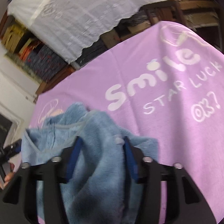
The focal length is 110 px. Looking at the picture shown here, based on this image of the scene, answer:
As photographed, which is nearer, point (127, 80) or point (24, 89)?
point (127, 80)

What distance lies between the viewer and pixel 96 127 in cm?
13.2

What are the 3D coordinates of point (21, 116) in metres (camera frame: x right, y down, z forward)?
(-1.080, 0.053, 0.949)

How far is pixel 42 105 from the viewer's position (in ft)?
1.639

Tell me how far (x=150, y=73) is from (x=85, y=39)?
836mm

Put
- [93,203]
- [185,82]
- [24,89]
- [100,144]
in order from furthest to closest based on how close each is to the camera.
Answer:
[24,89], [185,82], [100,144], [93,203]

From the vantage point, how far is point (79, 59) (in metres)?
1.026

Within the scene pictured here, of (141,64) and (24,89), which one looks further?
(24,89)

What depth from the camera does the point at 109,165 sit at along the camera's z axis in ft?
0.320

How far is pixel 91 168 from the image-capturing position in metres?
0.124

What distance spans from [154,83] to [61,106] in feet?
1.061

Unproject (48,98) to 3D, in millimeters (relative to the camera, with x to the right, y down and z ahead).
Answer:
(-343, -72, 505)

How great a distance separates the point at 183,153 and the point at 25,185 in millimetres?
151

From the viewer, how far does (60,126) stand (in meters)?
0.203

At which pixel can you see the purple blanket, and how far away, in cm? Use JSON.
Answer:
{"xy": [172, 103], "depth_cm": 14.3}

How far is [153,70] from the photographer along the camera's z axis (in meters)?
0.205

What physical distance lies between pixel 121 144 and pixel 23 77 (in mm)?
1537

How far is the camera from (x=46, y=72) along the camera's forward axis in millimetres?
1173
